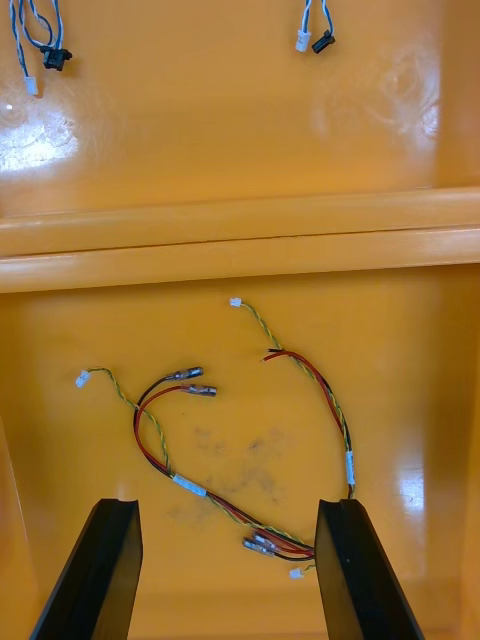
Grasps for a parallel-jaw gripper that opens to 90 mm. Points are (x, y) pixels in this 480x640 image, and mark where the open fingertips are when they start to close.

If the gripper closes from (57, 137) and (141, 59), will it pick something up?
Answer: No

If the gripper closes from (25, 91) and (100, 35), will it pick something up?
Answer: Yes

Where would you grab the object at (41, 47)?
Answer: [[24, 104], [98, 12]]

